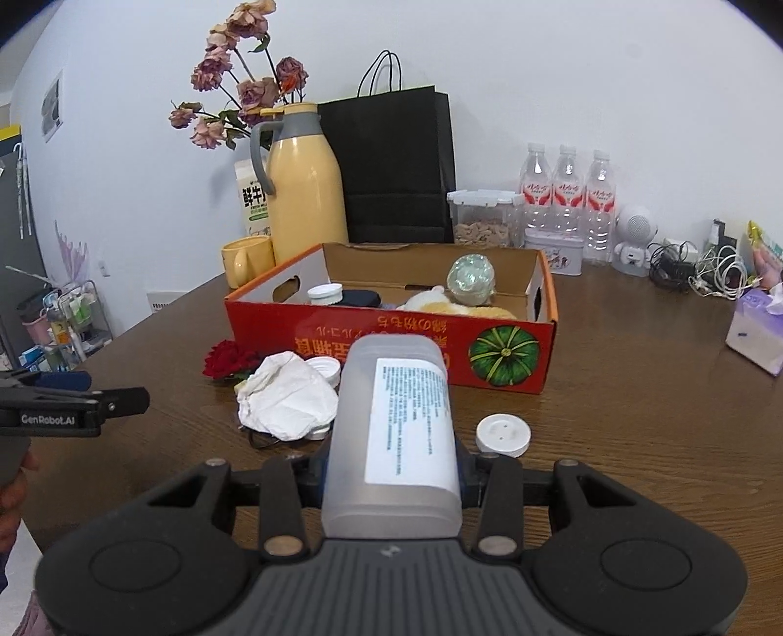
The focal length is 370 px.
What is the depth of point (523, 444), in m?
0.242
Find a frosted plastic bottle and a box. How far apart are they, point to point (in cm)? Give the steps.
Frosted plastic bottle: pixel (392, 482), depth: about 8.6 cm
Box: pixel (270, 316), depth: about 34.8 cm
Difference in the image plane: about 13.9 cm
Depth difference = 34.8 - 8.6 = 26.2 cm
Total distance = sqrt(difference in the image plane^2 + depth difference^2) = sqrt(13.9^2 + 26.2^2) = 29.7 cm
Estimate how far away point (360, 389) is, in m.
0.115
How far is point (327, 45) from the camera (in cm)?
59.4
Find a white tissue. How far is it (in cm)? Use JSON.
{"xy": [287, 398], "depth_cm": 28.7}
